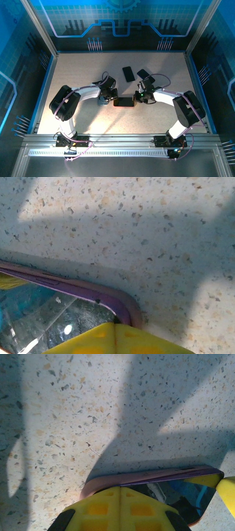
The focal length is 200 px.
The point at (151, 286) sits 98 millimetres from the camera.
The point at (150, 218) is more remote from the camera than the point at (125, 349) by 22 millimetres.
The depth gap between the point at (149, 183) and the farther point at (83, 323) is 27 millimetres.
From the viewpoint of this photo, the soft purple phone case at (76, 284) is 109 millimetres away.
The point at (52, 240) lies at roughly 123 millimetres from the camera.
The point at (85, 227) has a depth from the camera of 109 millimetres.
